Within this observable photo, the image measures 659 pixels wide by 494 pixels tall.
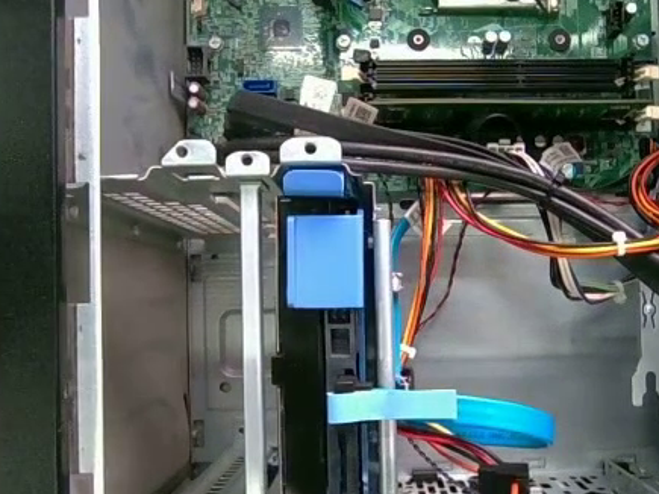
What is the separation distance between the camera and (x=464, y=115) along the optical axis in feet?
0.952

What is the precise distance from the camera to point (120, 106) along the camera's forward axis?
9.29 inches

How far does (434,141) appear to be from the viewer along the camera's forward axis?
247 mm

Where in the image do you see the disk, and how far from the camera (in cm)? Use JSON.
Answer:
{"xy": [309, 423], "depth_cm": 16.9}

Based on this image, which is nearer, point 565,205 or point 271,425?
point 271,425

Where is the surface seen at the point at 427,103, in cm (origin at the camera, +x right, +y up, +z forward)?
(4.6, 6.6, 27.9)

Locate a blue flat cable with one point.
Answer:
(480, 415)

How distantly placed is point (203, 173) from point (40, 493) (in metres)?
0.095

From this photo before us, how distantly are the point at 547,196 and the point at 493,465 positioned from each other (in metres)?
0.119

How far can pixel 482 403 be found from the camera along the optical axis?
6.06 inches

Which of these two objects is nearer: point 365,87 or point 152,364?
point 152,364

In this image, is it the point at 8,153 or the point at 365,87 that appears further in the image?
the point at 365,87

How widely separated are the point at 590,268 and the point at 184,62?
0.236 m

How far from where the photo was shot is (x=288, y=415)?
0.170 metres

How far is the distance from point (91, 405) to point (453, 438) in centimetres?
11.5

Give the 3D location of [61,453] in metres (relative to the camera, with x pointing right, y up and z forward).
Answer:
(-0.067, -0.052, 0.154)

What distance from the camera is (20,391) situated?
0.155m

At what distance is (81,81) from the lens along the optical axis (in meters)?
0.168

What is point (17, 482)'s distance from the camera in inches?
6.00
